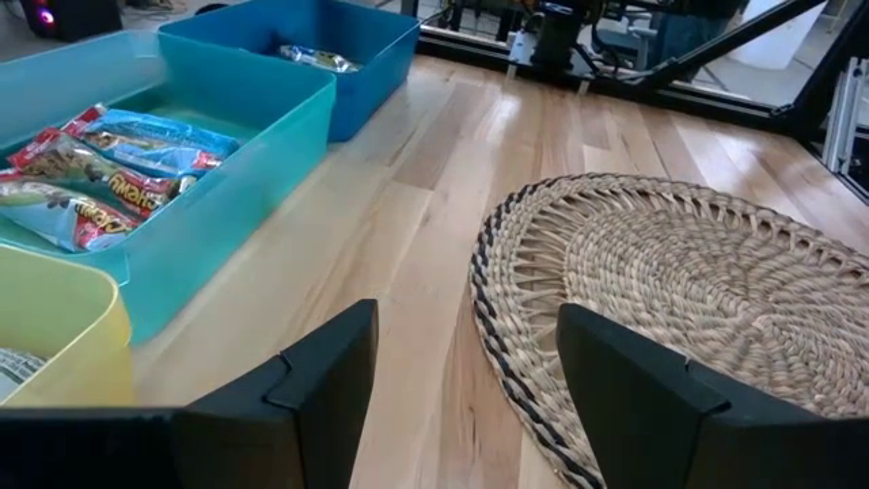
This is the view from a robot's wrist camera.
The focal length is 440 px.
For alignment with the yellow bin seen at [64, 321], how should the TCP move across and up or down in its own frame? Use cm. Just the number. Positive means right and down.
-15.9, 3.1

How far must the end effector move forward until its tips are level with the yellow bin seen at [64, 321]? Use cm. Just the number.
5.6

